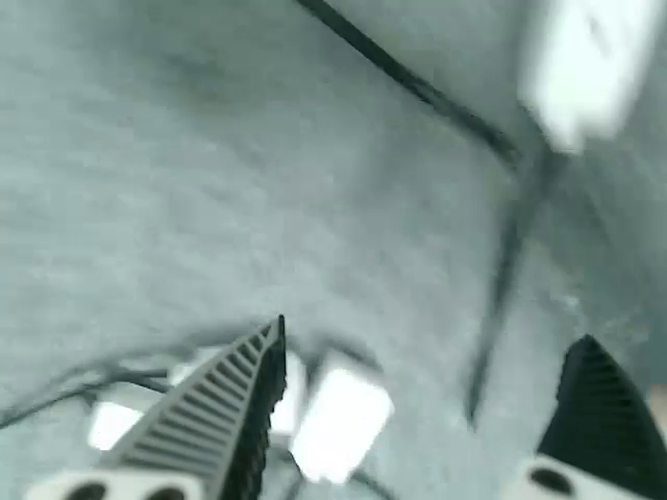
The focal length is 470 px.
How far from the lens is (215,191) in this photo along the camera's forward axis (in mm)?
202

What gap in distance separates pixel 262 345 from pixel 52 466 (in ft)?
0.77

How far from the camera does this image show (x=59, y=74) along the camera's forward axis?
188 mm

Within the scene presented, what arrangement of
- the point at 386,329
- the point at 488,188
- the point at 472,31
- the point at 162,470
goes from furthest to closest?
the point at 386,329 → the point at 488,188 → the point at 472,31 → the point at 162,470

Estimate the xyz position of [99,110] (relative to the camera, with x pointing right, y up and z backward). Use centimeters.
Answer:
(-9.4, 5.7, -19.2)

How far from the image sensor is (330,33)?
0.18 meters

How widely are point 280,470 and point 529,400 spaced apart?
0.441 feet

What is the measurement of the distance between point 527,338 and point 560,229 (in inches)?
2.06

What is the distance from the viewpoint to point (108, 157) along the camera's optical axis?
0.654 feet

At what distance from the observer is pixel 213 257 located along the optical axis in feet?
0.70

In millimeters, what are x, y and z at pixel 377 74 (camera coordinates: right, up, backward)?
(18, 68, -181)

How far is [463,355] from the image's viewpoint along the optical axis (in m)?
0.22

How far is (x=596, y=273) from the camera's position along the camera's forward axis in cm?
20.3

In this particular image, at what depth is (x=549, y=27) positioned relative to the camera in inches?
6.57

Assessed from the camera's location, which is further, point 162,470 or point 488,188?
point 488,188

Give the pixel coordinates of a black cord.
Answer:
[417, 88]

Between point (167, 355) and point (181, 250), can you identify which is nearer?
point (181, 250)

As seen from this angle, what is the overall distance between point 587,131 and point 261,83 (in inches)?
5.06
